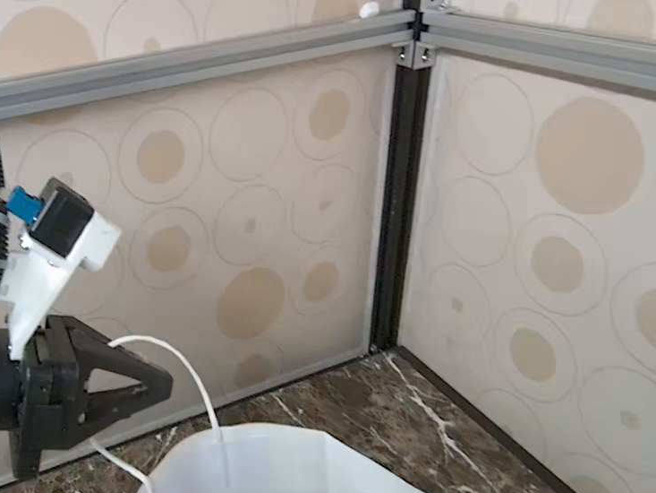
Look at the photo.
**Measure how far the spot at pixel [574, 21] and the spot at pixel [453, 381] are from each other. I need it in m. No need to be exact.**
0.44 metres

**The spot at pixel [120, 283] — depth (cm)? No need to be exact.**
69 centimetres

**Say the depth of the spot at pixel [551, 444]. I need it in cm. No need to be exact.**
78 centimetres

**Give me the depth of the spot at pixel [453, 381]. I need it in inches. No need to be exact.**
35 inches

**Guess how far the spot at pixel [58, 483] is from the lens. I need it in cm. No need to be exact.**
65 centimetres

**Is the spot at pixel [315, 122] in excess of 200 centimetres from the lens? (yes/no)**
no

